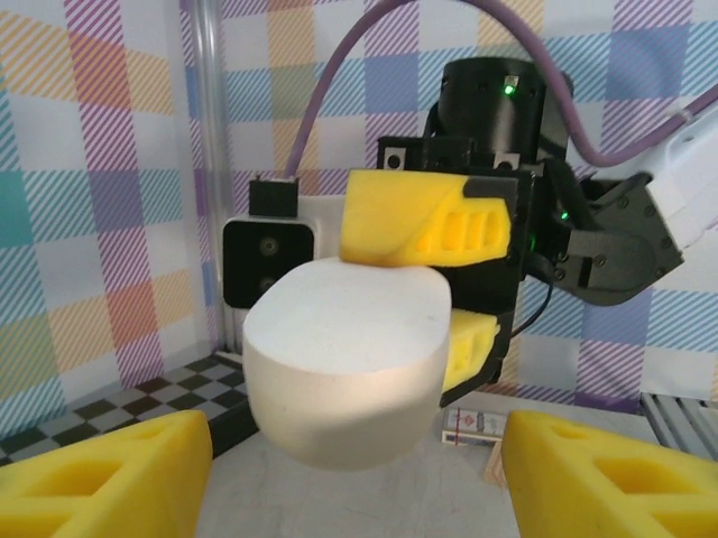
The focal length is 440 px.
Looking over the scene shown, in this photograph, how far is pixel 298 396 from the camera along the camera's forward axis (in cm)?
7.9

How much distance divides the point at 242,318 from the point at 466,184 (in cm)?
83.0

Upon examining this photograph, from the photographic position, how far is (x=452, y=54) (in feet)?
2.18

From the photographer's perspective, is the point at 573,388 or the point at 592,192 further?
the point at 573,388

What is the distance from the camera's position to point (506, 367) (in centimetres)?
73.0

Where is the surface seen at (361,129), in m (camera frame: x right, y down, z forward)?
(0.015, -0.236, 0.737)

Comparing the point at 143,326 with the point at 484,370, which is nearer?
the point at 484,370

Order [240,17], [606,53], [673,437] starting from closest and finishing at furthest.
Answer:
[673,437]
[606,53]
[240,17]

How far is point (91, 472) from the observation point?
0.07 metres

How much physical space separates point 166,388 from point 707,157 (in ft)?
2.07

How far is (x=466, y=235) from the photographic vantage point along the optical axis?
12.4 cm

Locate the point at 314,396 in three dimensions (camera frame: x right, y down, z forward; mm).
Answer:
(-7, 22, 79)

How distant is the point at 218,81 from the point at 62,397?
57.1cm

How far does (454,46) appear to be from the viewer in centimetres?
66.0

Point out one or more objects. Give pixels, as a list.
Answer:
- case [348, 359]

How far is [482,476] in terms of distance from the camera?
0.49 meters

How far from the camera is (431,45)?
67.0cm

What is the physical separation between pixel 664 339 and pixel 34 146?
89.1 centimetres
